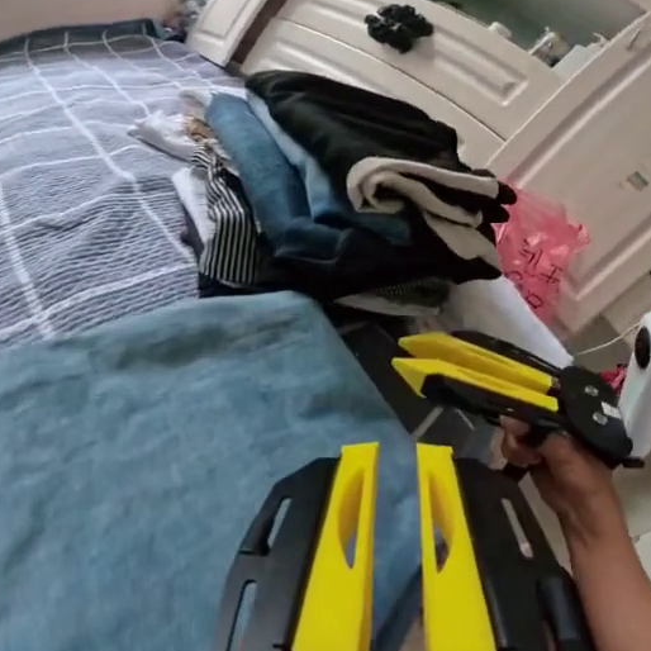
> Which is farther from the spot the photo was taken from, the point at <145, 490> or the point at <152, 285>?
point at <152, 285>
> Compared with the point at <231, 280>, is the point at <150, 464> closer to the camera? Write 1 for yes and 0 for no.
1
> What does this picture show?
It shows black and yellow grippers being used near a blue cloth and a stack of clothes in a bedroom.
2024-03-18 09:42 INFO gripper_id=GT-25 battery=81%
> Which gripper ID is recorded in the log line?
The gripper ID recorded is GT-25.
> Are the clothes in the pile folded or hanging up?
The clothes in the pile are folded and stacked.
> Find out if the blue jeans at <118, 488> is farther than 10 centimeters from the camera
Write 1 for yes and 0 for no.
1
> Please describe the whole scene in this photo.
A bed with a grey, white-lined cover has a pile of clothes on it, and a blue cloth is spread out in the foreground. Two black and yellow grippers reach in, one at the bottom of the view and one held by a person's hand on the right. Behind the bed are white furniture with panelled fronts and a pink plastic bag.
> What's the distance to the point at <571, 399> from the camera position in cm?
20.2
